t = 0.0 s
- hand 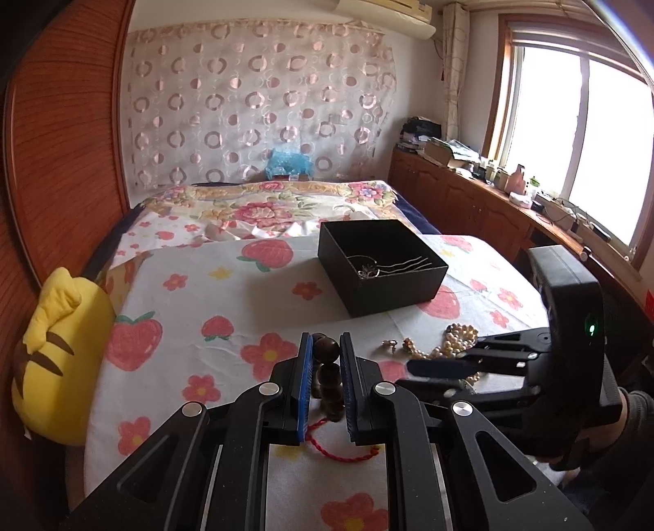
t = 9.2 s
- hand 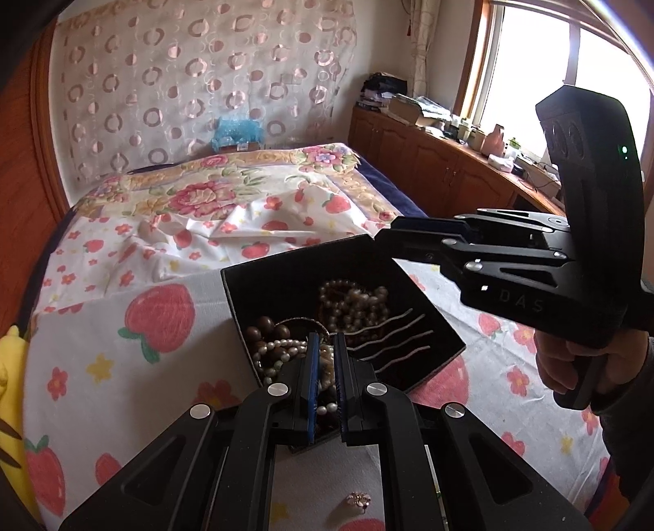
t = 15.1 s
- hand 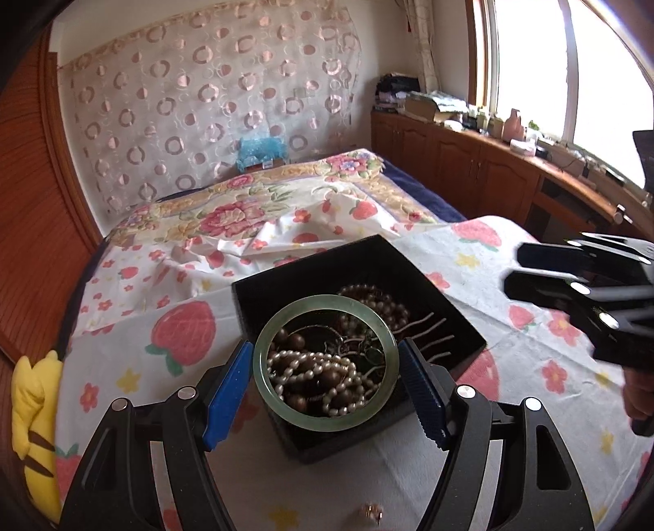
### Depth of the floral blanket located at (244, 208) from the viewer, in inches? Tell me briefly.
About 38.6 in.

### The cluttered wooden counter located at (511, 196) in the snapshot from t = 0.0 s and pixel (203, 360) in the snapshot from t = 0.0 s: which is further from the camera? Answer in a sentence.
The cluttered wooden counter located at (511, 196) in the snapshot from t = 0.0 s, it's more distant.

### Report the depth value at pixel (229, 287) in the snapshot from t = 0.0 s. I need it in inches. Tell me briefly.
About 11.7 in.

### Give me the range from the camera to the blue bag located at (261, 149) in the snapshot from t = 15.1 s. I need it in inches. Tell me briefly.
Roughly 66.0 in from the viewpoint.

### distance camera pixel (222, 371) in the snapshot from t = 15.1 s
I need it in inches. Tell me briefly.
Maybe 3.4 in.

